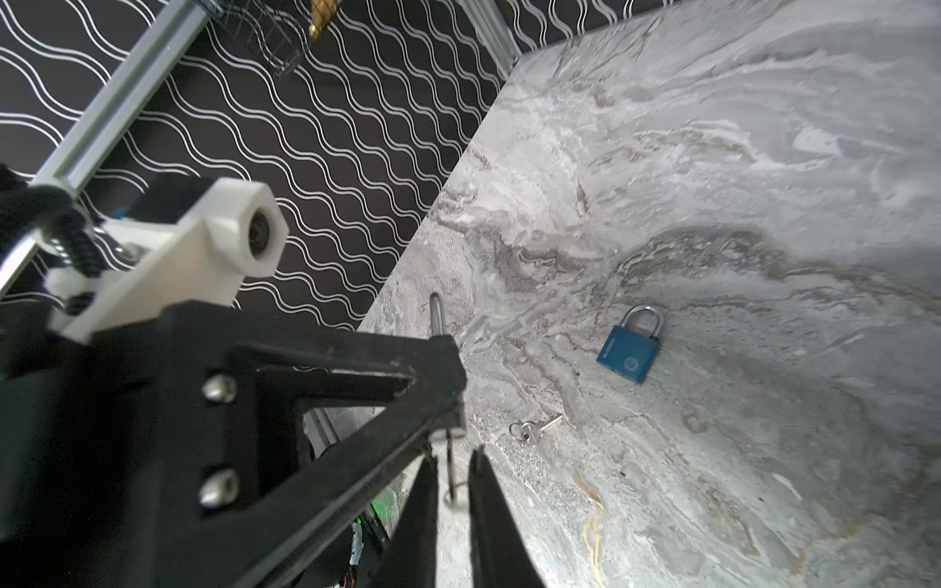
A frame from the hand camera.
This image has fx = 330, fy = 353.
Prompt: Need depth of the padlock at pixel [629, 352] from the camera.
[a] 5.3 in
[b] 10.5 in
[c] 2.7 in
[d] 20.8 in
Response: b

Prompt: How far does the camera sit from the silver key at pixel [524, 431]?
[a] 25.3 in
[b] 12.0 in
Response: b

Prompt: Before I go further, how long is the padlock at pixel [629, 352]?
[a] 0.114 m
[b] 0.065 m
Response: b

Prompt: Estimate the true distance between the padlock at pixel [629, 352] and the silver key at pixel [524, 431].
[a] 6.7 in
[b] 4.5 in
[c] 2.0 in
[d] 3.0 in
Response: b

